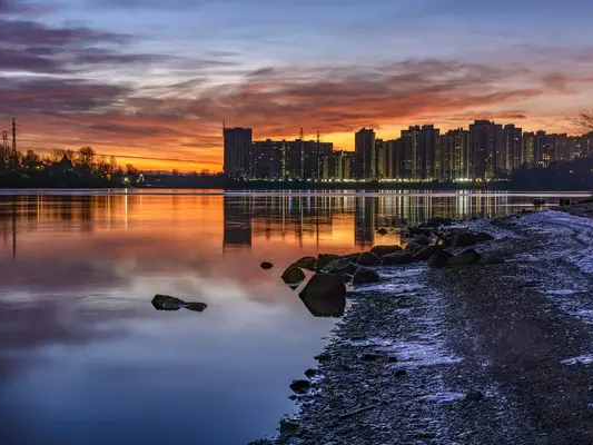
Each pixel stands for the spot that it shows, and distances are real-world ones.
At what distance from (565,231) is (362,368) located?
79.6ft

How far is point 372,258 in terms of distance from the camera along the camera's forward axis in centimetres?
2591

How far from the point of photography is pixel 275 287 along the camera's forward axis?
22.6m

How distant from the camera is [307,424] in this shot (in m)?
9.07

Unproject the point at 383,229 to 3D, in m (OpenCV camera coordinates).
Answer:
(6.42, 0.54, 47.61)

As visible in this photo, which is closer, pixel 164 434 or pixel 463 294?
pixel 164 434

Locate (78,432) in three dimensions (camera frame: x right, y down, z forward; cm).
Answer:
(-324, 312, 958)

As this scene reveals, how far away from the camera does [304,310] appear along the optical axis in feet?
59.5

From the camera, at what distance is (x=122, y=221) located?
61.4m

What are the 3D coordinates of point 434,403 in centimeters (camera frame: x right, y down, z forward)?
(197, 258, 918)

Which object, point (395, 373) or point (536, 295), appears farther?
point (536, 295)

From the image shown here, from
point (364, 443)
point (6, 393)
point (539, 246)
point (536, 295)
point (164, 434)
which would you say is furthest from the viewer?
point (539, 246)

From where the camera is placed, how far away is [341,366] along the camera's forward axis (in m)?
11.8

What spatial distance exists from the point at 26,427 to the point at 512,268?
16.0 metres

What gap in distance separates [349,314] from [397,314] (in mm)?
1343

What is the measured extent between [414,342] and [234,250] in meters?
23.6

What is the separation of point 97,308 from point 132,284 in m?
4.92

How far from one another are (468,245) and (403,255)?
254 inches

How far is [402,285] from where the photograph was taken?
2044 cm

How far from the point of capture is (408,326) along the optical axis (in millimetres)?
14392

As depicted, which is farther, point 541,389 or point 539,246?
point 539,246

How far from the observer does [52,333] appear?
1564 cm

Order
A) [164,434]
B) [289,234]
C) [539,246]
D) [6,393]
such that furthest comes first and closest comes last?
1. [289,234]
2. [539,246]
3. [6,393]
4. [164,434]
